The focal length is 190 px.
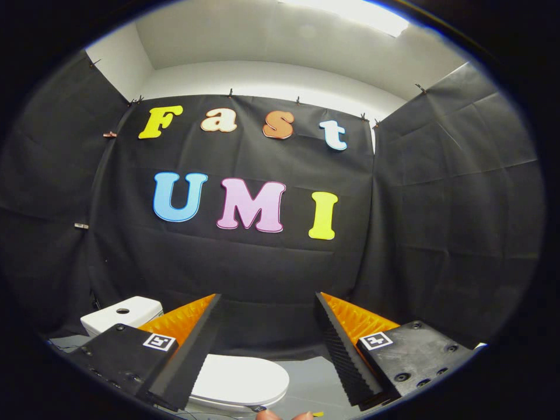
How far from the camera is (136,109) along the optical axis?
97.8 cm

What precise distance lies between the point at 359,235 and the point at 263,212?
59.3 cm

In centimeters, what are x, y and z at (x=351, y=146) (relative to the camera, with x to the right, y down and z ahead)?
(49.3, -50.6, 118.6)

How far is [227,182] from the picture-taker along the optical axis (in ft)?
3.331

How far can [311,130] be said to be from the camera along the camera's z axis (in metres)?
1.161

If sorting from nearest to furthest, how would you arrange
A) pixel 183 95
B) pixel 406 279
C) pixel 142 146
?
pixel 406 279, pixel 142 146, pixel 183 95

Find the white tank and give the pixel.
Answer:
(122, 313)

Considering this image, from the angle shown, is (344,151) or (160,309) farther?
(344,151)

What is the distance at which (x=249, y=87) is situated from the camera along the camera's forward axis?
119.1 centimetres

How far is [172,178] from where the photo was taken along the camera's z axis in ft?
3.166

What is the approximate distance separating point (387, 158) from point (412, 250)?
2.223 ft

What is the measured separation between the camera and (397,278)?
2.590ft

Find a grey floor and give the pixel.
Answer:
(312, 379)

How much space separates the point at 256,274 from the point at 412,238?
32.78 inches

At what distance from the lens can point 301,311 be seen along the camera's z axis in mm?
960

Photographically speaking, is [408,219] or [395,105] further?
[395,105]

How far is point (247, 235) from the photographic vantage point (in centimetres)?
97.6

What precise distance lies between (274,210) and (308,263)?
382 millimetres

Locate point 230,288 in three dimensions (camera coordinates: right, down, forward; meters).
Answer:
(-0.262, 0.475, 0.908)
